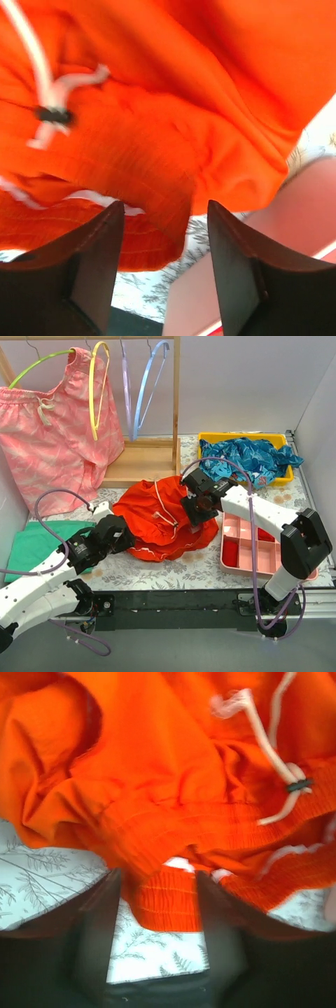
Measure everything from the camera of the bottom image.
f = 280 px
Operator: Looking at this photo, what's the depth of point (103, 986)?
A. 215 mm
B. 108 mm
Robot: B
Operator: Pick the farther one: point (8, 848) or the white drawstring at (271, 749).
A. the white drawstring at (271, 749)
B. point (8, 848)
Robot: A
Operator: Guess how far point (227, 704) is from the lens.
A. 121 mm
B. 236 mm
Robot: B
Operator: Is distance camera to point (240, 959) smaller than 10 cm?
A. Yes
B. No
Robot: A
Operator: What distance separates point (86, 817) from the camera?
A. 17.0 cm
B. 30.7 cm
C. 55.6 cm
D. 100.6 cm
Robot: A
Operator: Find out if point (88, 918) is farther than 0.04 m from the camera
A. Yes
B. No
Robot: A
